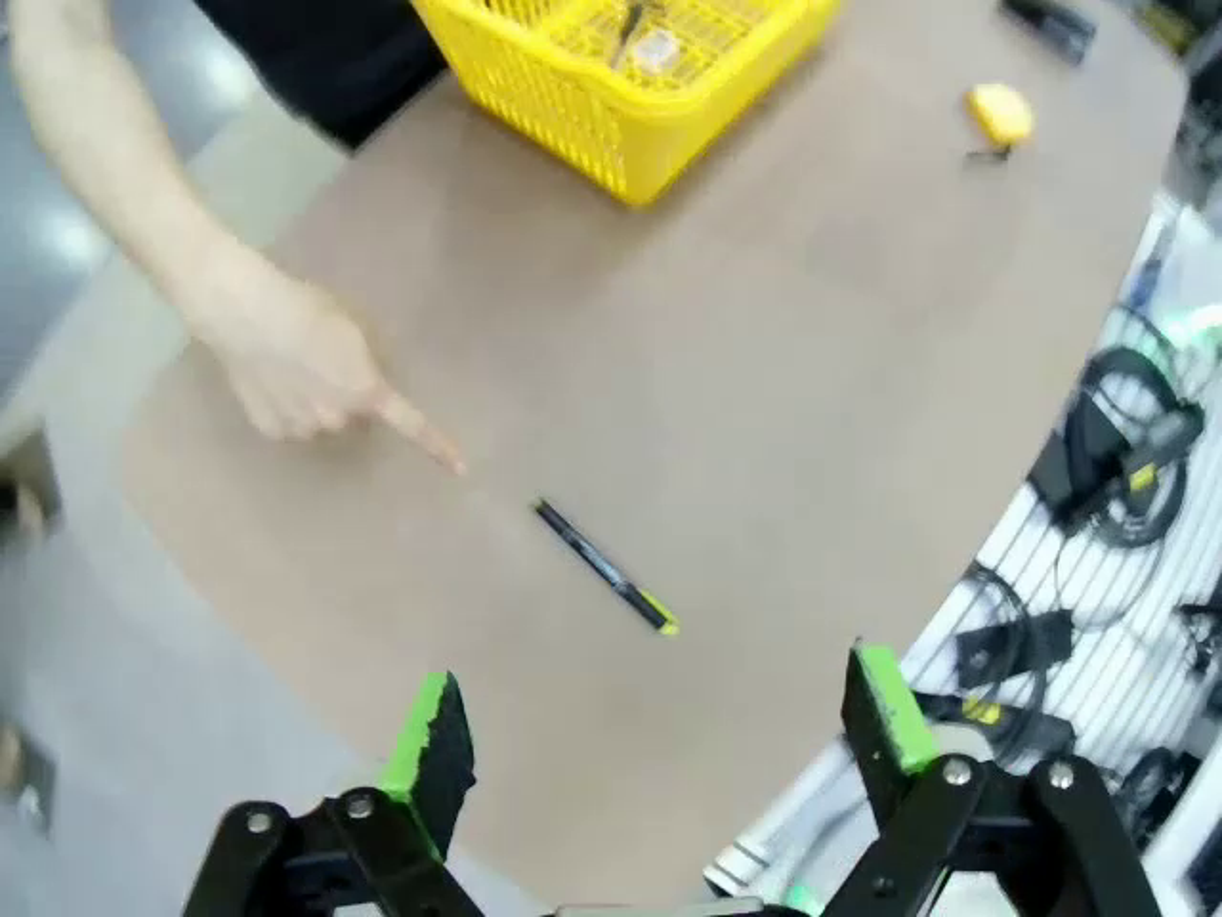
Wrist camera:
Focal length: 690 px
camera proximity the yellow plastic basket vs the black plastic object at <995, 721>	yellow plastic basket
